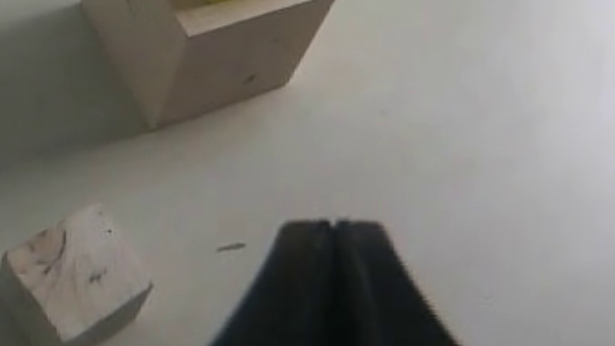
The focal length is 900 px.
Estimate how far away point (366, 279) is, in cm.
9.8
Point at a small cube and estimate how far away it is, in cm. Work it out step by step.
Position in the image: (72, 286)
Endpoints: (17, 322), (128, 247)
Apparent size = √((128 − 17)² + (322 − 247)²) = 134 px
True size ≈ 4.9 cm
Depth = focal length × true size ÷ apparent size = 900 × 4.9 ÷ 134 = 32.9 cm
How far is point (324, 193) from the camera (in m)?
0.427
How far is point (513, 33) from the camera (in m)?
0.533
